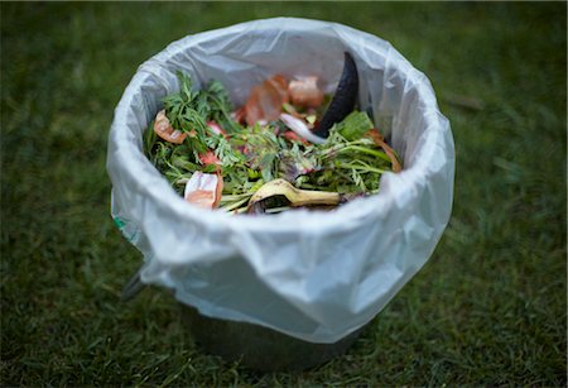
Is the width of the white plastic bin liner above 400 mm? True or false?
false
